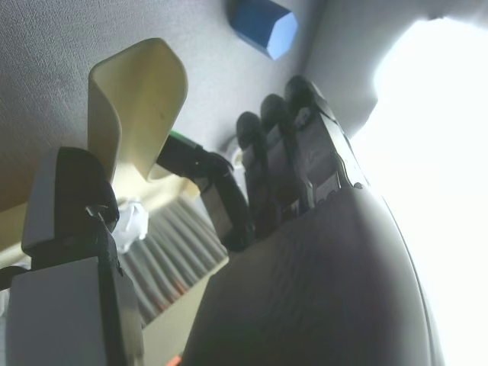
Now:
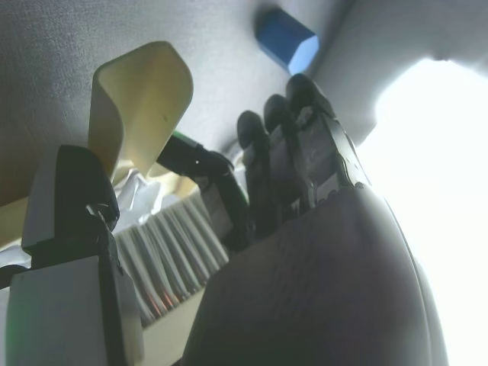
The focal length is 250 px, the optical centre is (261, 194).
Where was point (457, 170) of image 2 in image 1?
[471, 136]
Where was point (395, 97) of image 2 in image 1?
[392, 68]
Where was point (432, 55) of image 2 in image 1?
[426, 14]
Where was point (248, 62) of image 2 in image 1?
[227, 52]
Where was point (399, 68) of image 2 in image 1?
[393, 35]
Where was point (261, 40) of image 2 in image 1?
[236, 26]
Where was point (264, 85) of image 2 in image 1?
[250, 75]
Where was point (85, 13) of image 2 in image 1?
[36, 21]
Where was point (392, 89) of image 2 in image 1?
[388, 59]
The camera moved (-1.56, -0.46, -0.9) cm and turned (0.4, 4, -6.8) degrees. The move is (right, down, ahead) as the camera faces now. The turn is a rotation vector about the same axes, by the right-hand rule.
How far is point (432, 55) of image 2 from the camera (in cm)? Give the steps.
In image 1: (426, 14)
Lens distortion: small
Corrected for the turn = (426, 14) rotated by (-0.4, -4, 6.8) degrees = (420, 43)
Parallax in x = 420 - 432 = -12 px
Pixels from centre = 420 - 261 = 159 px
Depth = (focal length * move right - pixels from centre * move ahead) / parallax = (250 * (-1.56) - 159 * (-0.9)) / (-12) = (-390 - (-143.1)) / (-12) = -246.9 / (-12) = 20.6 cm
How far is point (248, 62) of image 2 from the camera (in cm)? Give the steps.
In image 1: (227, 52)
Lens distortion: small
Corrected for the turn = (227, 52) rotated by (-0.4, -4, 6.8) degrees = (226, 49)
Parallax in x = 226 - 248 = -22 px
Pixels from centre = 226 - 261 = -35 px
Depth = (focal length * move right - pixels from centre * move ahead) / parallax = (250 * (-1.56) - (-35) * (-0.9)) / (-22) = (-390 - 31.5) / (-22) = -421.5 / (-22) = 19.2 cm
